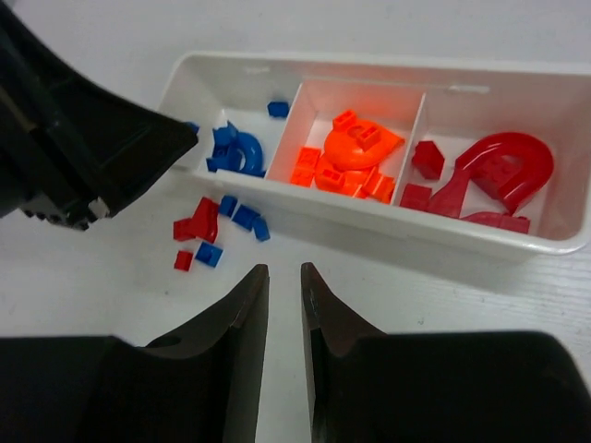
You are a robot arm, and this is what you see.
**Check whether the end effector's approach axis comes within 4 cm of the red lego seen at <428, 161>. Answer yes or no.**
No.

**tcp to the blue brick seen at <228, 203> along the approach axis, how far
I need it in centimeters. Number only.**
12.0

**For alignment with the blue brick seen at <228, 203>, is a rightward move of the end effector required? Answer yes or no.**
No.

